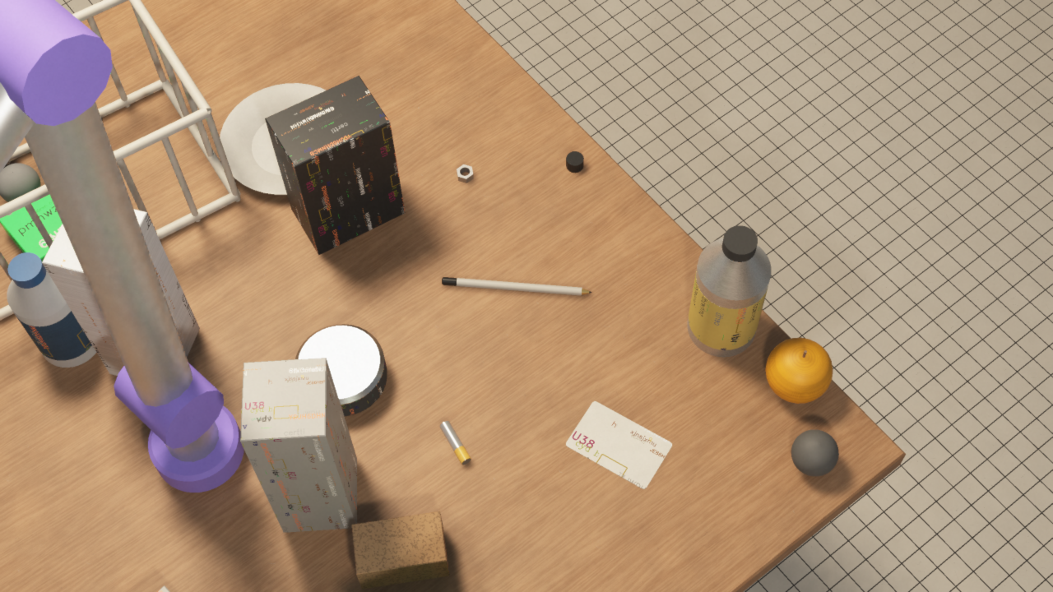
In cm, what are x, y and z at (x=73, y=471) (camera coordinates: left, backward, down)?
(42.1, -132.3, 16.3)

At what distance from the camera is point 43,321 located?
1297 mm

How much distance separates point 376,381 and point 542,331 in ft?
0.568

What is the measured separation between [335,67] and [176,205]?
0.769 feet

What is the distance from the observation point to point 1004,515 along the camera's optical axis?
2.006m

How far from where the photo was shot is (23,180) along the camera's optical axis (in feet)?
4.721

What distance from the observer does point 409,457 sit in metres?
1.325

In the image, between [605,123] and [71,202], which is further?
[605,123]

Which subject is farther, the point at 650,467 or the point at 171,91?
the point at 171,91

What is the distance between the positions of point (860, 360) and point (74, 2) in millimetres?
1477

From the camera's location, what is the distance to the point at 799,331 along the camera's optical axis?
2.154 m

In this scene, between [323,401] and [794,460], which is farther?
[794,460]

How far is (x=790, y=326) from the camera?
2159mm

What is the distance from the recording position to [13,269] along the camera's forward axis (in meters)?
1.268

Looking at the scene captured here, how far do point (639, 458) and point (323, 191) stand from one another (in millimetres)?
390

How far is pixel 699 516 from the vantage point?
1292 mm

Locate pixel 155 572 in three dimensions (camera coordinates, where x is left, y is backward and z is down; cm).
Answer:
(33.2, -127.4, 24.8)
